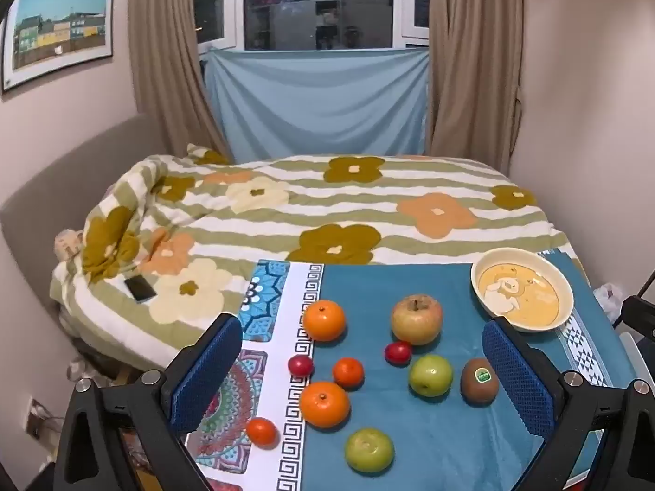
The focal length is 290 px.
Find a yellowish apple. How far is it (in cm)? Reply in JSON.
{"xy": [417, 319], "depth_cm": 35.3}
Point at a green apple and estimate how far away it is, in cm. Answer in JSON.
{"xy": [431, 375], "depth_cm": 29.8}
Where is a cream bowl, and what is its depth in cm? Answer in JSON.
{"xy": [522, 288], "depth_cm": 46.0}
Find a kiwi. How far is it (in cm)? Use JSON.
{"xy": [480, 379], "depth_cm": 29.5}
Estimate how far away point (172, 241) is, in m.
0.881
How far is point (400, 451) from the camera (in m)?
0.257
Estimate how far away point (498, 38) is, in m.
1.153
